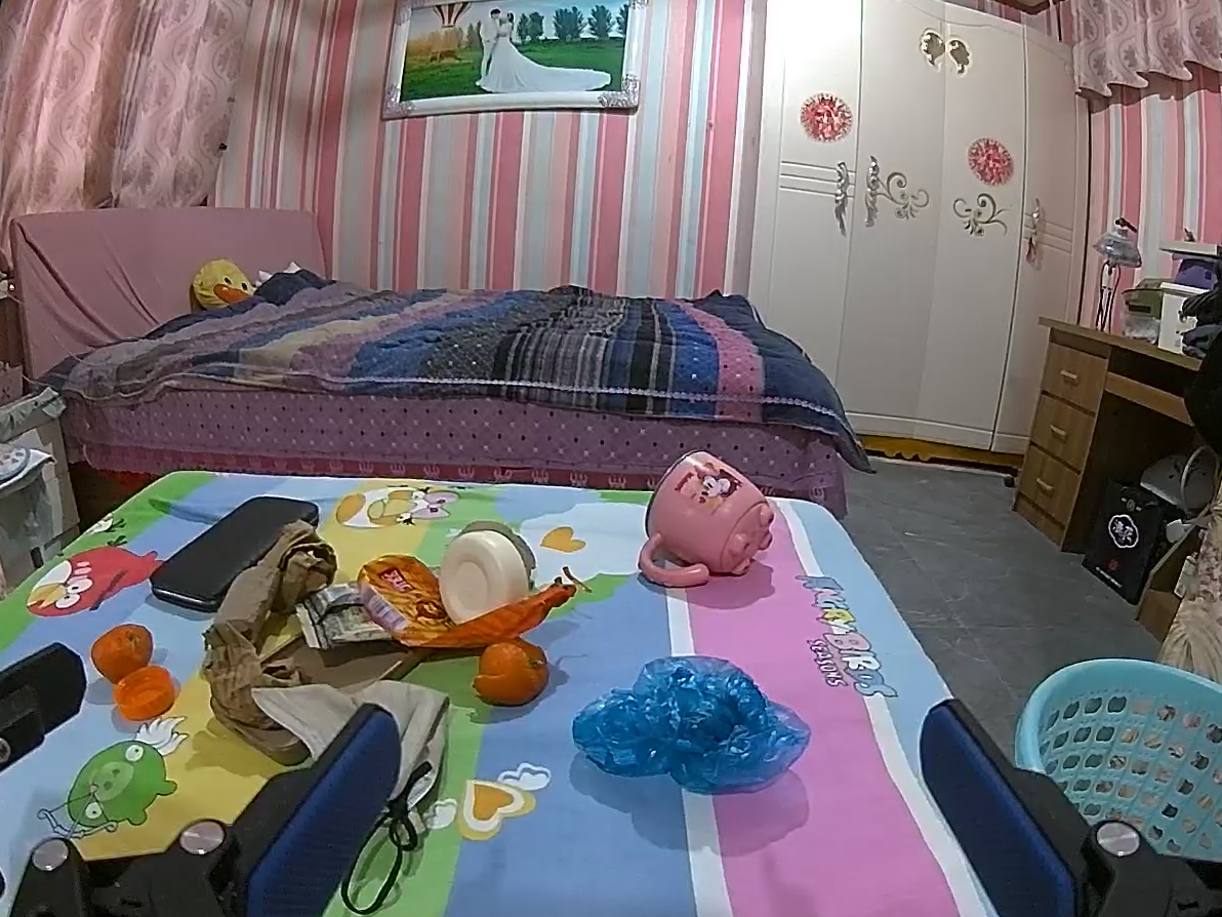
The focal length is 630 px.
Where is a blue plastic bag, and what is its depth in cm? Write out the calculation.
Pixel: (691, 718)
Edges: (593, 700), (805, 746)
Apparent span = √((805 - 593)² + (746 - 700)²) = 217 px
Physical span ≈ 9.7 cm
Distance from the camera = focal length · physical span / apparent span = 630 · 9.7 / 217 = 28.2 cm
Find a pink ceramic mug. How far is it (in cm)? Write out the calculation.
Pixel: (707, 515)
Edges: (666, 586), (740, 474)
Apparent span = √((740 - 666)² + (586 - 474)²) = 134 px
Physical span ≈ 9.5 cm
Distance from the camera = focal length · physical span / apparent span = 630 · 9.5 / 134 = 44.7 cm
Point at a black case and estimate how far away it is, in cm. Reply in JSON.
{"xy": [201, 570], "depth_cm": 37.2}
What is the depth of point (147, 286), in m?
1.608
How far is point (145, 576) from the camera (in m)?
0.374
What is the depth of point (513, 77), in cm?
254.4
